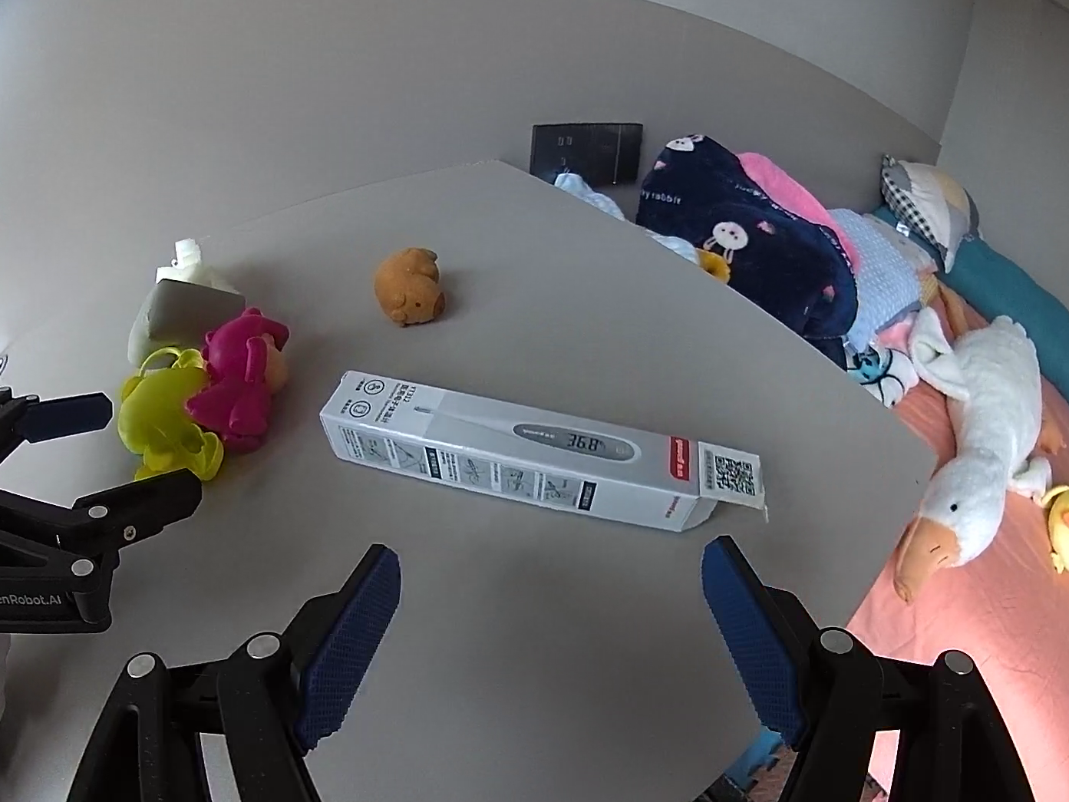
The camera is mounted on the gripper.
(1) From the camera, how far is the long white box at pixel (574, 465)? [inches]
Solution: The z-distance from the camera to the long white box at pixel (574, 465) is 6.1 in.
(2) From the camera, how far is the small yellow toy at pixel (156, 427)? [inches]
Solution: The z-distance from the camera to the small yellow toy at pixel (156, 427) is 5.8 in.
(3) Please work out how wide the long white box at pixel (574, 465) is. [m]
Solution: The estimated width of the long white box at pixel (574, 465) is 0.034 m.
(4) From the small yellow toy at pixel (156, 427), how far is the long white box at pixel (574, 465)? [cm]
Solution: The small yellow toy at pixel (156, 427) and the long white box at pixel (574, 465) sit about 17.5 cm from each other.
